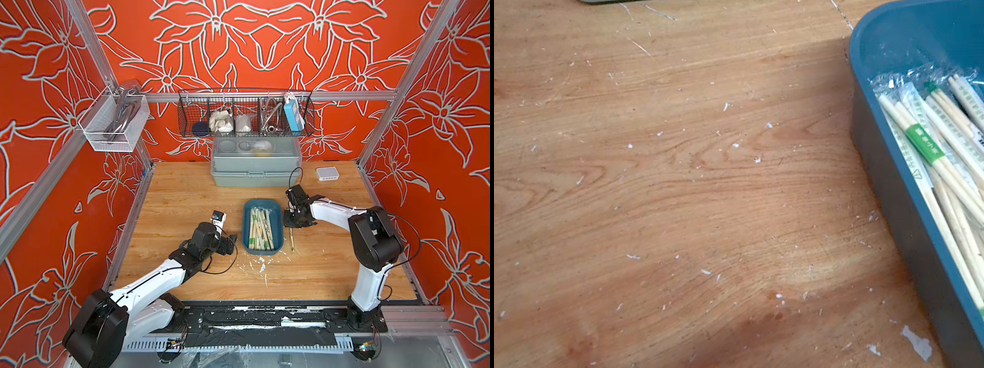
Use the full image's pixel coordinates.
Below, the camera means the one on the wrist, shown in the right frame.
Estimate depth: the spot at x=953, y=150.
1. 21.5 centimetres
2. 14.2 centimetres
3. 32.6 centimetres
1

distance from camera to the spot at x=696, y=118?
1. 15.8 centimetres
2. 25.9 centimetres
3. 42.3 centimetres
2

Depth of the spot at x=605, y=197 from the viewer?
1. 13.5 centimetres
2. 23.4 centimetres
2

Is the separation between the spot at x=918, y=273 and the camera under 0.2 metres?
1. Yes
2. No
1

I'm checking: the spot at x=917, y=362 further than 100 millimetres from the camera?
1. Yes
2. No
1

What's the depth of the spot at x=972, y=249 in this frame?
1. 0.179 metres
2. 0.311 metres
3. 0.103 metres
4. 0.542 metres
1

